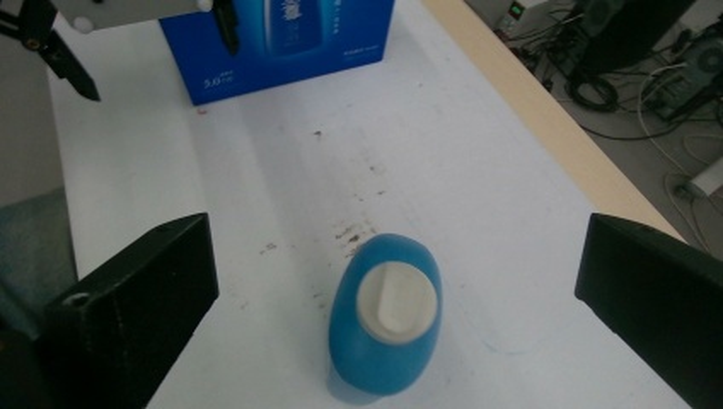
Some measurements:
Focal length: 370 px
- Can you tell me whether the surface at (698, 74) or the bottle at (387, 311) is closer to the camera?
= bottle at (387, 311)
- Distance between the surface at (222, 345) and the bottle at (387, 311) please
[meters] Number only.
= 0.226
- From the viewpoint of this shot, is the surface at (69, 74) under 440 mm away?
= yes
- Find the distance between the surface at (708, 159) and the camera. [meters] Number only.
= 1.382
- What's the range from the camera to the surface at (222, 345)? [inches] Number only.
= 12.1
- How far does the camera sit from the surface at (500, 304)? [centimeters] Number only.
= 35.1
